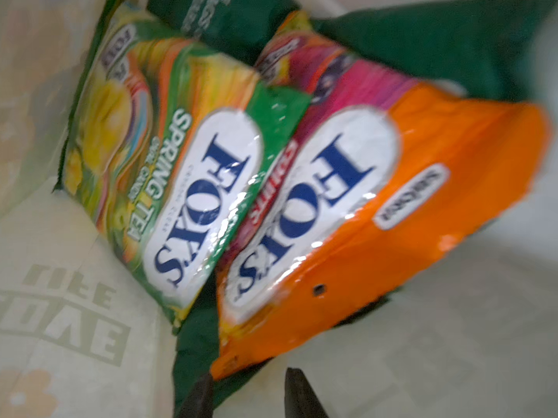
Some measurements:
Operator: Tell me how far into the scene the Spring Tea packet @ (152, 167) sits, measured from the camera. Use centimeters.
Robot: That's 13.0 centimeters.
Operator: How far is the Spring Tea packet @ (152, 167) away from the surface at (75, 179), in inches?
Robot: 3.1 inches
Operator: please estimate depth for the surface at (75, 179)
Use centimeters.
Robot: 16.2 centimeters or so.
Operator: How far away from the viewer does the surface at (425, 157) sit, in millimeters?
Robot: Approximately 85 millimeters.
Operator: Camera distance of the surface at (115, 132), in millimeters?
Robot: The camera is 143 millimeters from the surface at (115, 132).
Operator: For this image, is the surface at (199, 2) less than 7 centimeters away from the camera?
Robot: No
